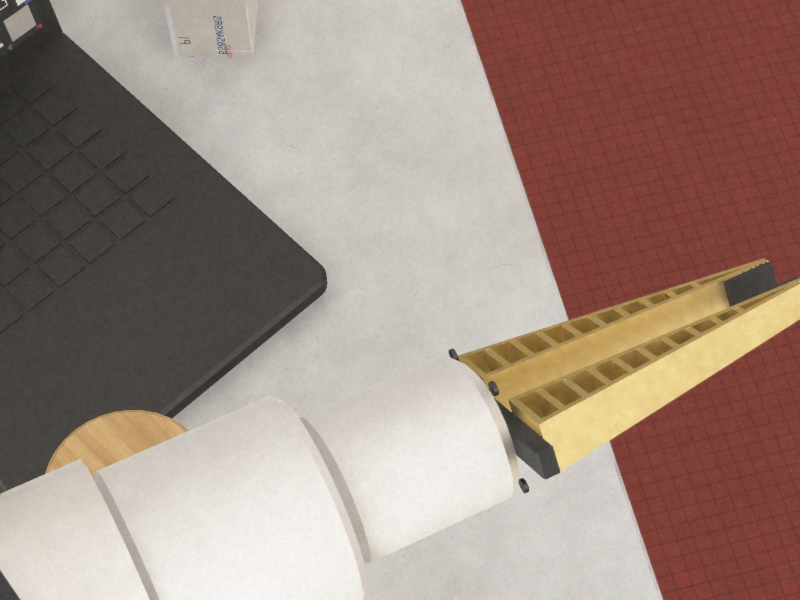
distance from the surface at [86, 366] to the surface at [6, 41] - 7 inches
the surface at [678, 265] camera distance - 69 inches
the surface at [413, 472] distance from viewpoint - 24 inches
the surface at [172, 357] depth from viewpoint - 37 inches
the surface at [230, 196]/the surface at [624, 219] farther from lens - The surface at [624, 219]
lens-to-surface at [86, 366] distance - 37 inches
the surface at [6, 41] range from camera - 40 inches
